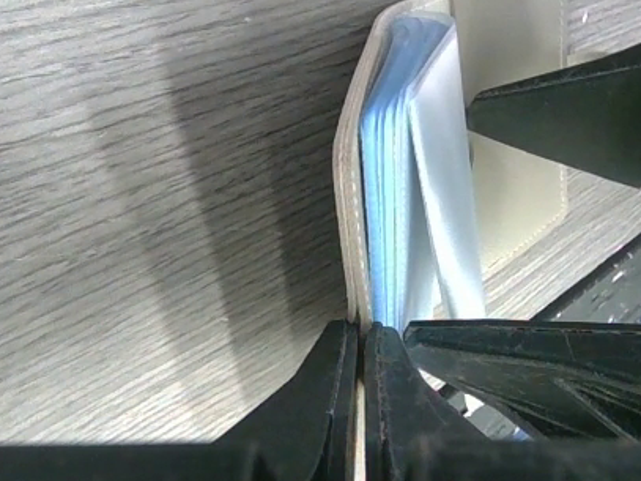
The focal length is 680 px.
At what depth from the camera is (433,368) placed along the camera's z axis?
0.161 m

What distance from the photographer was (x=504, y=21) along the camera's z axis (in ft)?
0.699

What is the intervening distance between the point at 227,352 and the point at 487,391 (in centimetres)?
6.9

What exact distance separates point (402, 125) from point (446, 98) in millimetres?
32

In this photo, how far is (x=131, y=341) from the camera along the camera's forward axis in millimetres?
163

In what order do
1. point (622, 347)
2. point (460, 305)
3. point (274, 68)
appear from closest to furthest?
point (622, 347) < point (274, 68) < point (460, 305)

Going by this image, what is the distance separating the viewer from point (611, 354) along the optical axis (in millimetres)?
137

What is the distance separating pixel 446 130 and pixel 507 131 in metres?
0.049

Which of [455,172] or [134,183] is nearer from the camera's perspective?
[134,183]

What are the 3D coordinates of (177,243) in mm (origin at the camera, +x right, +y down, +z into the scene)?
(-33, 1, 162)

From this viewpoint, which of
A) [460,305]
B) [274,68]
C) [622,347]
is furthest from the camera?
[460,305]

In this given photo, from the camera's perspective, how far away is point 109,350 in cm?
16.0

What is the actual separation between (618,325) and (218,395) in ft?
0.346

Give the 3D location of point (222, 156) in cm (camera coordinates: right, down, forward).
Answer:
(-2.3, -2.0, 16.2)

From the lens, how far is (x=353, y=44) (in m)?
0.176

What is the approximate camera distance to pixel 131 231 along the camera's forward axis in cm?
15.3

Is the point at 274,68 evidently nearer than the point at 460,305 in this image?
Yes

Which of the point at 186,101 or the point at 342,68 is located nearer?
the point at 186,101

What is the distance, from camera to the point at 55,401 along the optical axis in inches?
6.11

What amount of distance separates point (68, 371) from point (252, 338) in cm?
5.1

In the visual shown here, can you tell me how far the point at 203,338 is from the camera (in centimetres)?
17.7

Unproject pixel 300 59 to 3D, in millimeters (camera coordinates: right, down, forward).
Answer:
(-5, -44, 166)

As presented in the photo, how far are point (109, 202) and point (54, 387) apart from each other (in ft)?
0.142
